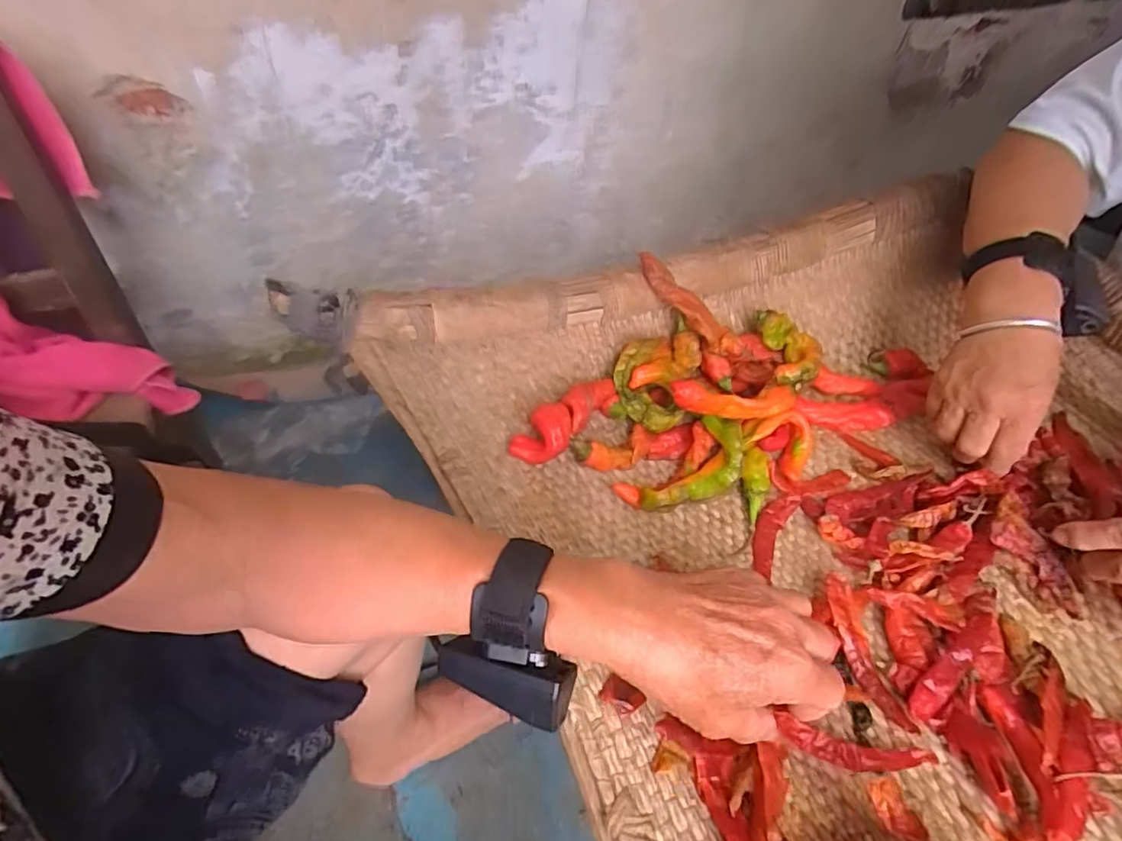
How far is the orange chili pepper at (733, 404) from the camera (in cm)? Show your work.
Edges: (671, 395), (794, 404)
Actual span ≈ 9.8 cm
Span in the image = √((794 - 671)² + (404 - 395)²) = 123 px
Focal length ≈ 570 px
Distance = focal length × actual span / span in the image = 570 × 9.8 / 123 = 45.4 cm
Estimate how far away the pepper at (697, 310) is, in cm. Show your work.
Edges: (639, 258), (739, 355)
Actual span ≈ 11.8 cm
Span in the image = √((739 - 639)² + (355 - 258)²) = 139 px
Distance = focal length × actual span / span in the image = 570 × 11.8 / 139 = 48.4 cm
